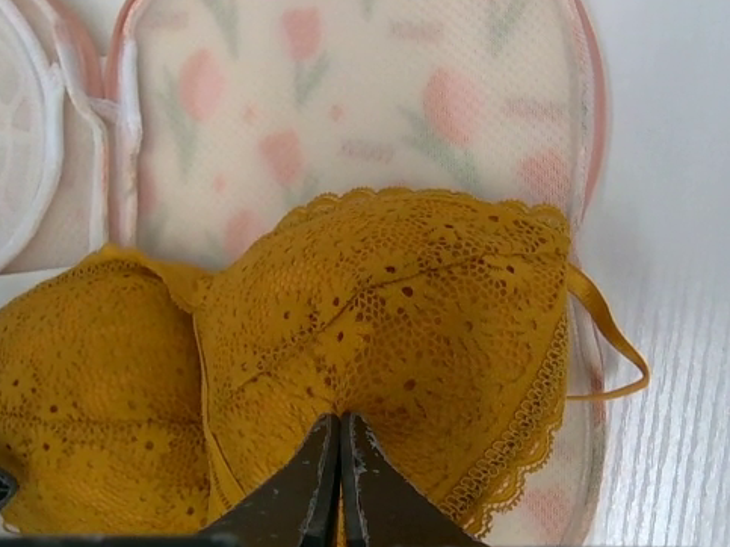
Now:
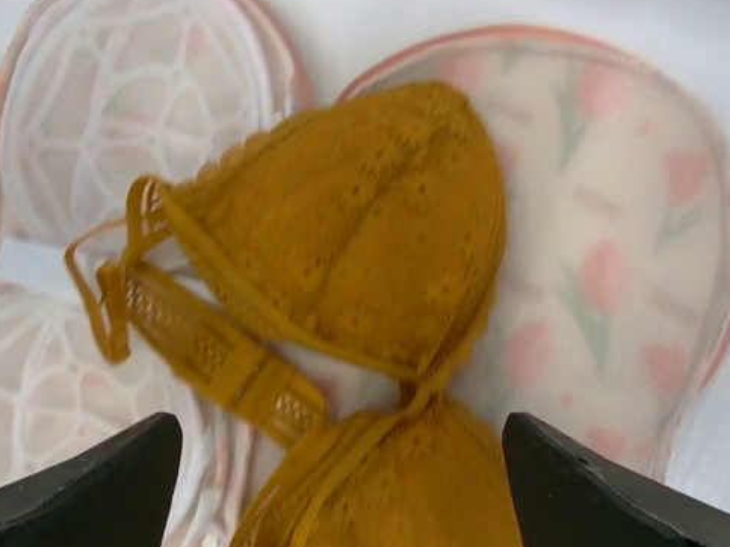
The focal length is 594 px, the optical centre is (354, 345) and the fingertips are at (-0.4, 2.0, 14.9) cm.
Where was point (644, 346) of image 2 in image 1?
[518, 166]
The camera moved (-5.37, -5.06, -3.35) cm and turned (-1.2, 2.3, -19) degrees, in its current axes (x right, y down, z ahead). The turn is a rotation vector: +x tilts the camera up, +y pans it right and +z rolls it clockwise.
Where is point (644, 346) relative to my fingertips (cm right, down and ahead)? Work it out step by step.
In image 1: (518, 166)
Lens distortion: small
Corrected for the turn = (518, 166) rotated by (1.2, -2.3, 19) degrees = (545, 214)
Disparity in y = 214 - 346 = -132 px
Pixels from centre = 214 - 345 = -131 px
Depth = (focal length · move down - pixels from centre · move ahead) / disparity = (594 · (-5.06) - (-131) · (-3.35)) / (-132) = (-3005.64 - 438.85) / (-132) = -3444.49 / (-132) = 26.1 cm
Right of the camera = (x - centre x) · depth / focal length = (644 - 354) · 26.1 / 594 = 12.7 cm
Down from the camera = (y - centre y) · depth / focal length = (346 - 345) · 26.1 / 594 = 0.0 cm
Offset = (right, down, depth) - fingertips = (12.7, 0.0, 26.1) - (-0.4, 2.0, 14.9) = (13.1, -2.0, 11.2) cm
Between the fingers? no
